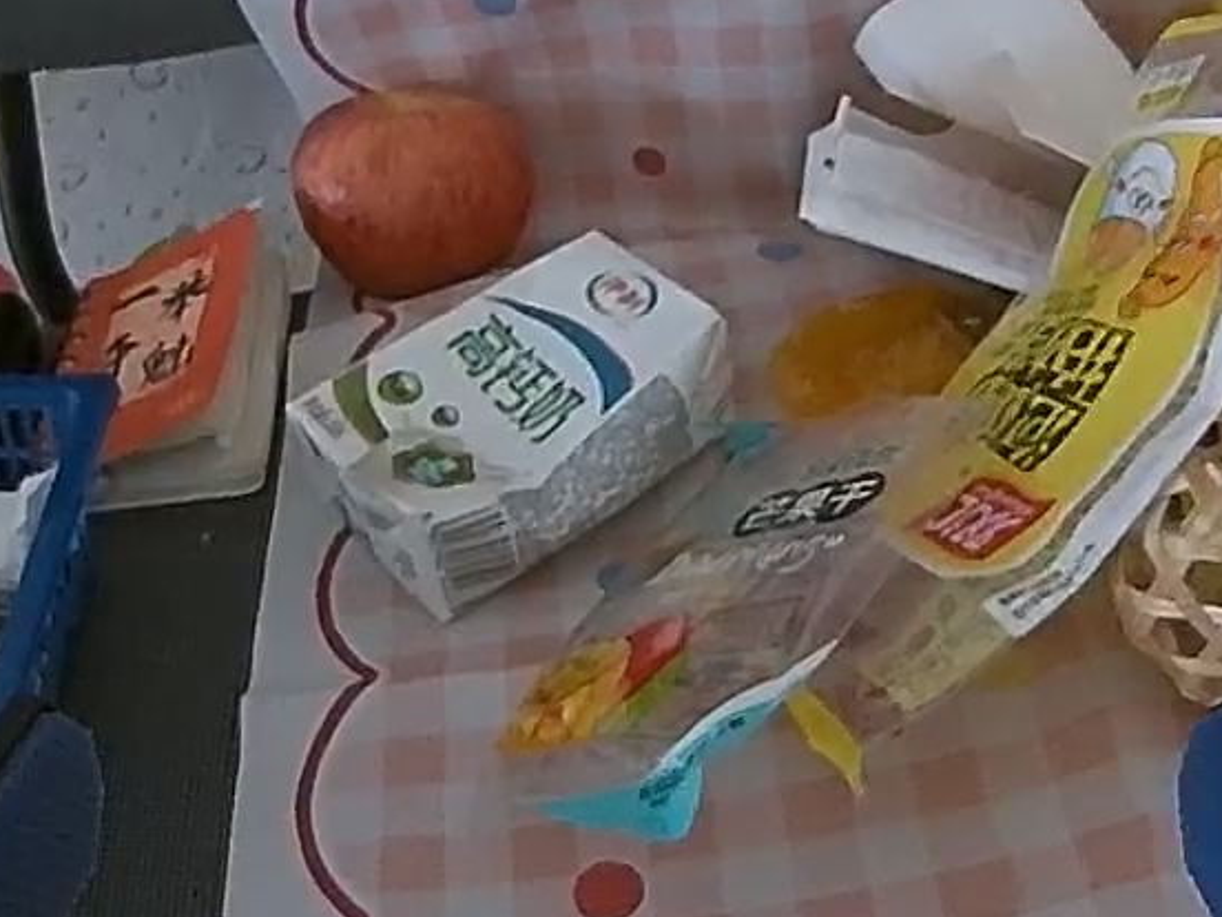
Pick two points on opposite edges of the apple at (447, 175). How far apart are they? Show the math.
Physical size: about 7.9 cm
Opposite edges: (301, 221), (527, 151)
Size in pixels = sqrt((527 - 301)^2 + (221 - 151)^2) = 237 px
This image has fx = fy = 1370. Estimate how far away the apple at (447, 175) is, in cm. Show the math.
Depth = focal length * physical size / size in pixels = 1370 * 7.9 / 237 = 45.7 cm
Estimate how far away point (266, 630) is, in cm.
34.9
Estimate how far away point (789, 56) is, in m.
0.46
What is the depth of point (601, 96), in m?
0.48
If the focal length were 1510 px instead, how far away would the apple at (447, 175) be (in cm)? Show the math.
Depth = focal length * physical size / size in pixels = 1510 * 7.9 / 237 = 50.3 cm
